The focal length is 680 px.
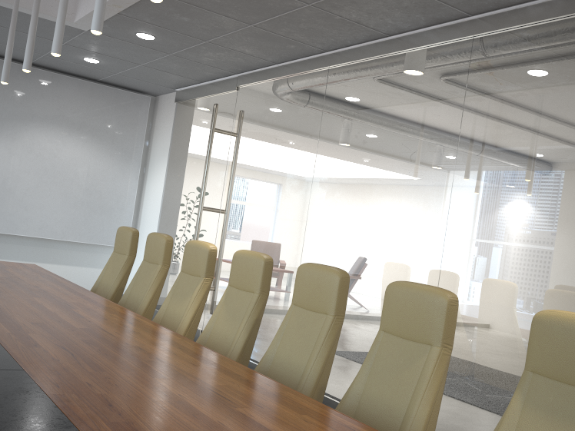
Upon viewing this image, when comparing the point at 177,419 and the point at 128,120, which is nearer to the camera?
the point at 177,419

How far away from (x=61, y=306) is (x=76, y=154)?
263 inches

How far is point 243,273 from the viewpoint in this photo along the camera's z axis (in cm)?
446

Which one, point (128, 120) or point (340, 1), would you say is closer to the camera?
point (340, 1)

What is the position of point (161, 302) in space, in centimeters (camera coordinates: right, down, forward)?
(-184, 126, 998)

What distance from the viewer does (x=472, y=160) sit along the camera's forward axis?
5.30 m

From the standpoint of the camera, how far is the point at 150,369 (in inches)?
113

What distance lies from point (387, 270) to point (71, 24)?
4.48 metres

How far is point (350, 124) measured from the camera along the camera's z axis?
6.70 meters

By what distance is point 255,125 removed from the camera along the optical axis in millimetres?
8326

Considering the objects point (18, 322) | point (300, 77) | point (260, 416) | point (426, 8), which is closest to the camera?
point (260, 416)

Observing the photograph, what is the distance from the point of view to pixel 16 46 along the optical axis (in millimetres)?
9229

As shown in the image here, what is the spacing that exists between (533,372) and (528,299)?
7.19 ft

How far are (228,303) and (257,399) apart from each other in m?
1.92

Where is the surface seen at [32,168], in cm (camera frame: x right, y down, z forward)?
(-376, -69, 1025)

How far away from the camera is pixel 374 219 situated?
20.3ft

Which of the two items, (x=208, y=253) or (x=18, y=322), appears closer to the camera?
(x=18, y=322)

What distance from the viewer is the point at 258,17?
20.9 ft

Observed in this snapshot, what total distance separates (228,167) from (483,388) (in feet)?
15.8

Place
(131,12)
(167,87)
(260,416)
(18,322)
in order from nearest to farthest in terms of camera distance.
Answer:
(260,416) < (18,322) < (131,12) < (167,87)

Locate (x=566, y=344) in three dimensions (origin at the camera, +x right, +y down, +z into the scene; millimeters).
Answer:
(1041, 481, 2491)

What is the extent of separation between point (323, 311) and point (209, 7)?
368cm

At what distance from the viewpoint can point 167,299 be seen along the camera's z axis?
5.25 meters
